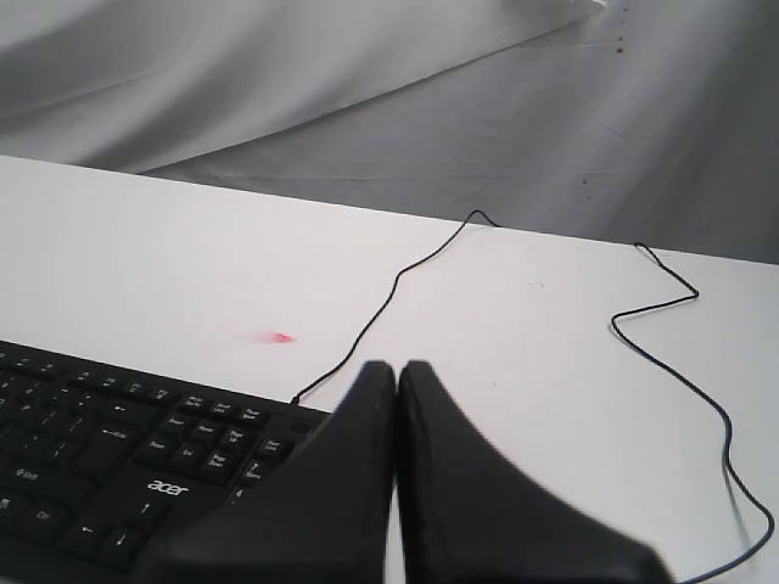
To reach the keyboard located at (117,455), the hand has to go left.
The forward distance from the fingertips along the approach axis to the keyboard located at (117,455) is 0.165 m.
